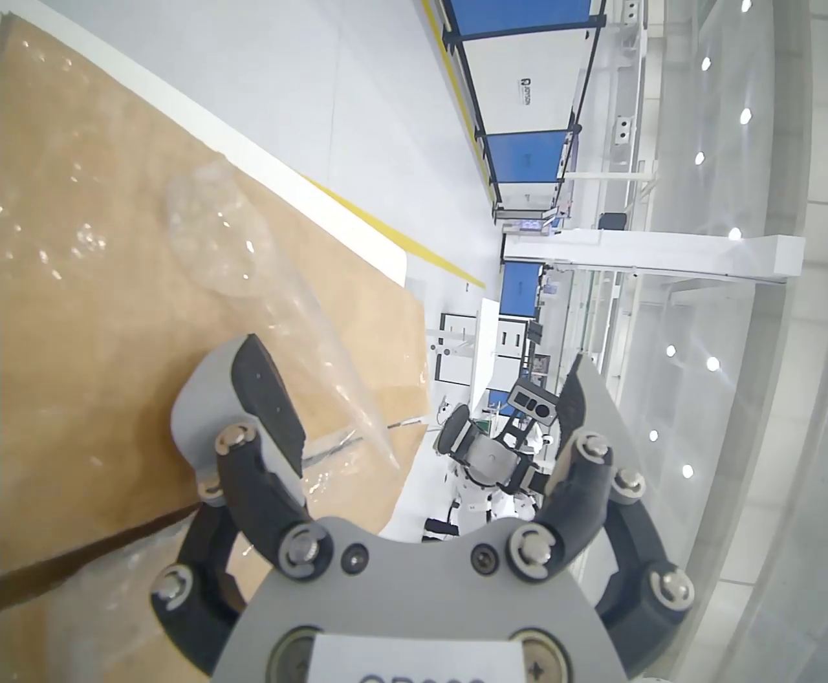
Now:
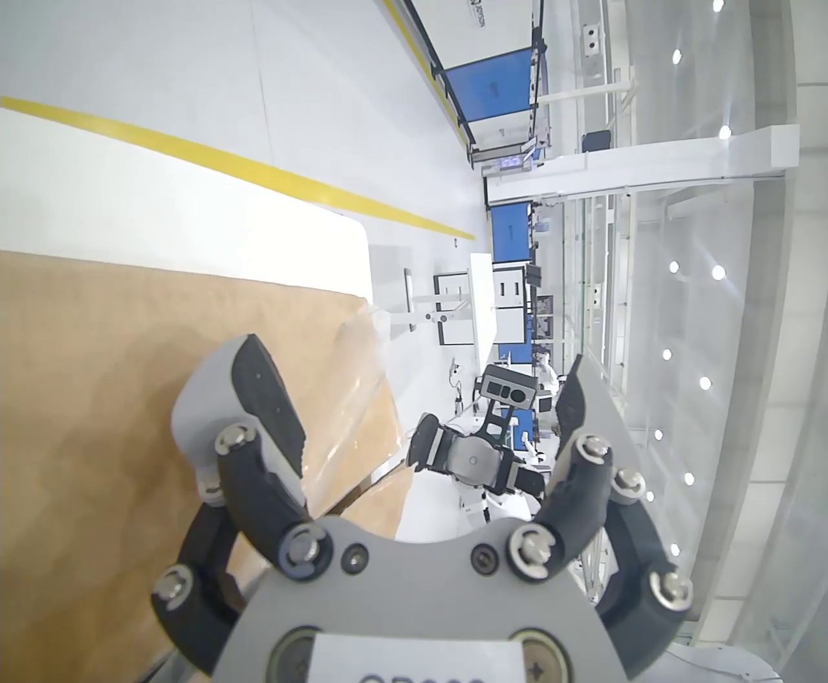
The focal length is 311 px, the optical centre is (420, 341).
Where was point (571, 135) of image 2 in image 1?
[590, 211]
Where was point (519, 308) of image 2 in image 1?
[516, 359]
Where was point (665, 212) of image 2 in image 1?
[668, 297]
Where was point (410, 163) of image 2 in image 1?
[440, 208]
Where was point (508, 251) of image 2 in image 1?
[514, 305]
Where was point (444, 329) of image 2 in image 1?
[441, 364]
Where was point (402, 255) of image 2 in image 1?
[417, 288]
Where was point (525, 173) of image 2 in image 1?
[542, 237]
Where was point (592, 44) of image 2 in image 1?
[623, 134]
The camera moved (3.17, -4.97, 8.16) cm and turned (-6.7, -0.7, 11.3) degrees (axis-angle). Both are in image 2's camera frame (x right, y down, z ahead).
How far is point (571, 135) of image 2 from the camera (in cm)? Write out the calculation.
Same point in image 1: (590, 211)
Lens distortion: small
With the camera's turn undone = (590, 211) rotated by (6.7, 0.7, -11.3) degrees = (572, 131)
Shift in y = 131 - 135 = -4 px, too small to triangulate
Depth ≈ 499.7 cm
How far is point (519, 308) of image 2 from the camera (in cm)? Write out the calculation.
Same point in image 1: (516, 359)
Lens distortion: small
With the camera's turn undone = (516, 359) rotated by (6.7, 0.7, -11.3) degrees = (519, 303)
Shift in y = 303 - 308 = -5 px, too small to triangulate
Depth ≈ 293.9 cm
